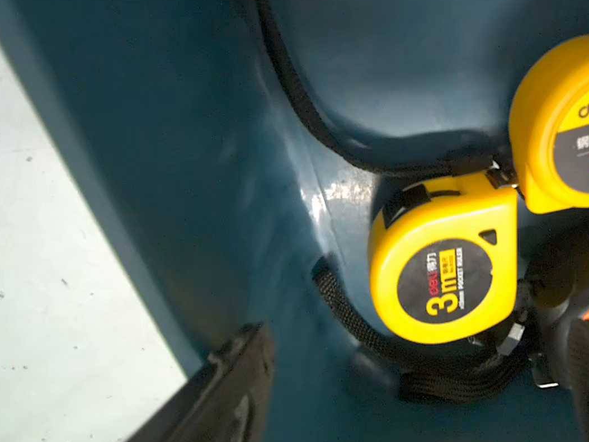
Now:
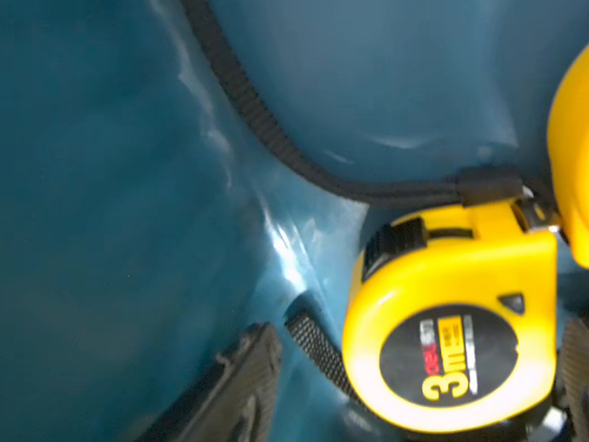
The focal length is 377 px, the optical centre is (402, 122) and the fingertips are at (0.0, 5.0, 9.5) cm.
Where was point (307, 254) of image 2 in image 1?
[331, 222]
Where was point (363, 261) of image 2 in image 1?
[383, 215]
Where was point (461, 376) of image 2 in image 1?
[453, 295]
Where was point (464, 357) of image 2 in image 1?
[456, 280]
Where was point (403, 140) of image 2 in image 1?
[409, 133]
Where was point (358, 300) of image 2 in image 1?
[382, 241]
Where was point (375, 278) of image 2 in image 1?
[396, 224]
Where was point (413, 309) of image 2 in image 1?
[422, 245]
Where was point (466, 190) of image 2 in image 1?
[454, 165]
